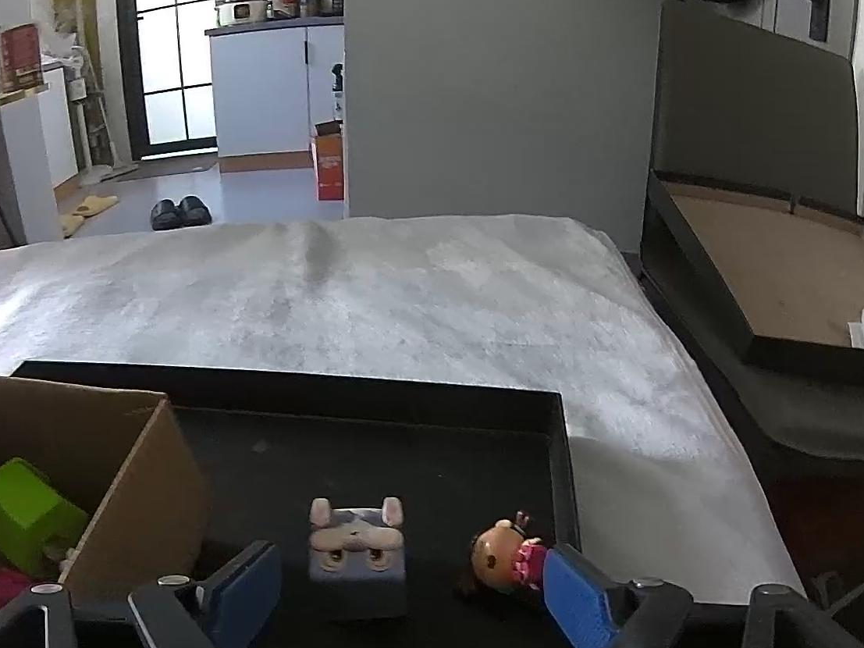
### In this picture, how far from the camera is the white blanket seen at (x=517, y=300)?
I'd estimate 49.0 cm.

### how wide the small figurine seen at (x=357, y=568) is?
The small figurine seen at (x=357, y=568): about 4.0 cm.

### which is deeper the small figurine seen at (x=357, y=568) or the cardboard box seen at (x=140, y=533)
The small figurine is further.

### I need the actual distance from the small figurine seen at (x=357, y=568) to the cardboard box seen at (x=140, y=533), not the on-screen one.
Estimated: 8.9 cm.

